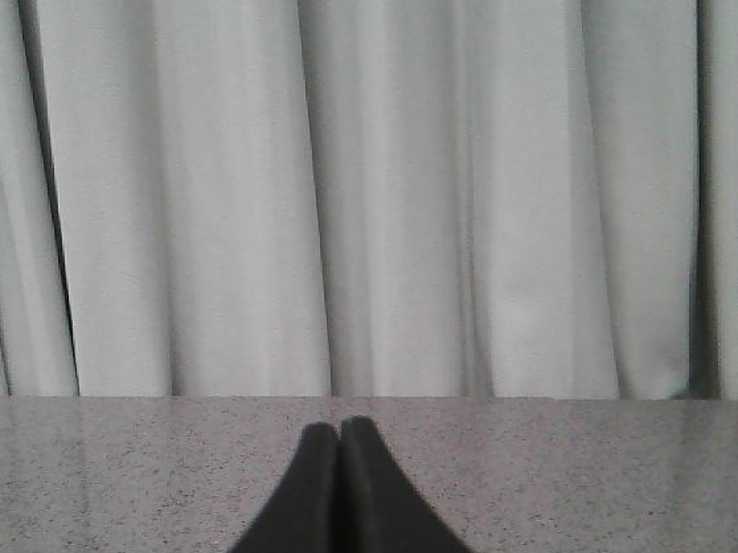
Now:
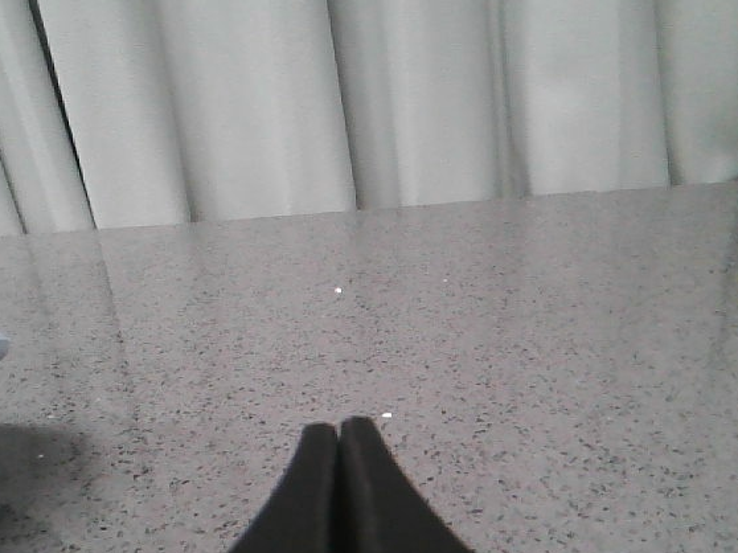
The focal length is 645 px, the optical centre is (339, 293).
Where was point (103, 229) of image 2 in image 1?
[86, 396]
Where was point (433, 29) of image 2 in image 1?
[410, 246]
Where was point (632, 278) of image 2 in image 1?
[581, 513]
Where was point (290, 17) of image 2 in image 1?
[284, 226]
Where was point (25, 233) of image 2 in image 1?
[10, 394]
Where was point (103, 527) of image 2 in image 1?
out of view
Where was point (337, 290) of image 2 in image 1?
hidden
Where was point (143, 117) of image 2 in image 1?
[140, 297]
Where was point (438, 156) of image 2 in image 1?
[410, 353]
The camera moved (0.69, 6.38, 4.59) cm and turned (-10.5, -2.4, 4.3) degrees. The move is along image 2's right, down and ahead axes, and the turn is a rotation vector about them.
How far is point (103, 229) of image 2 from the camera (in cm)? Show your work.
In image 1: (86, 396)
Lens distortion: small
With the camera's turn undone = (86, 396) rotated by (10.5, 2.4, -4.3) degrees = (124, 293)
Disparity in y = 293 - 229 = 64 px
Pixels from centre = 293 - 293 = 0 px
Depth = (focal length * move down - pixels from centre * move ahead) / disparity = (645 * 6.38 - 0 * 4.59) / 64 = (4115.1 - 0) / 64 = 4115.1 / 64 = 64.3 cm
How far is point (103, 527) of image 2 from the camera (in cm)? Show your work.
In image 1: out of view, so can't triangulate
Depth: about 24.6 cm
